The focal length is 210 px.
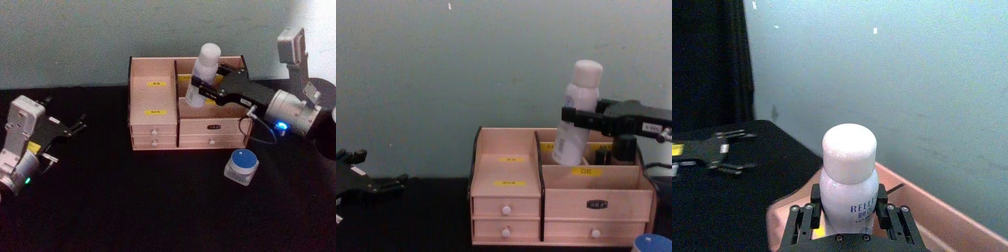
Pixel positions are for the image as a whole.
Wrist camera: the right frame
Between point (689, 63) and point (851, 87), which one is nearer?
point (851, 87)

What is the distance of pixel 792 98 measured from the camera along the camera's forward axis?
2.349ft

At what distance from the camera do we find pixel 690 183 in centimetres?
48.1

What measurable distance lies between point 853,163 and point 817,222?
0.174ft

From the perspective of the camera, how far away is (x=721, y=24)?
828mm

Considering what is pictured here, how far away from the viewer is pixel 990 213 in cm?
31.9

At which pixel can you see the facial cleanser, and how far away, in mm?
(849,179), 117 mm

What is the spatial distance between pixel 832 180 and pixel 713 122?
0.962 meters

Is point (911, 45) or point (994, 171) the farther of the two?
point (911, 45)

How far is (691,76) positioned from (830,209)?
922 millimetres

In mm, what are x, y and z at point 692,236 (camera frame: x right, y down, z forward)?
(-255, 193, 358)

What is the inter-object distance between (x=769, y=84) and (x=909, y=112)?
623 millimetres

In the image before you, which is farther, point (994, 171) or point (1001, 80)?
point (994, 171)

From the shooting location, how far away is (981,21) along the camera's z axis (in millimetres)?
277

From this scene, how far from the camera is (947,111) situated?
13.22 inches

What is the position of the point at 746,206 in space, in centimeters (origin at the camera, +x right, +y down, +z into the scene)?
(-19.4, 17.0, 43.1)

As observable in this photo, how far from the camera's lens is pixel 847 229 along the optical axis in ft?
0.455

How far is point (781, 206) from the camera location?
1.066ft
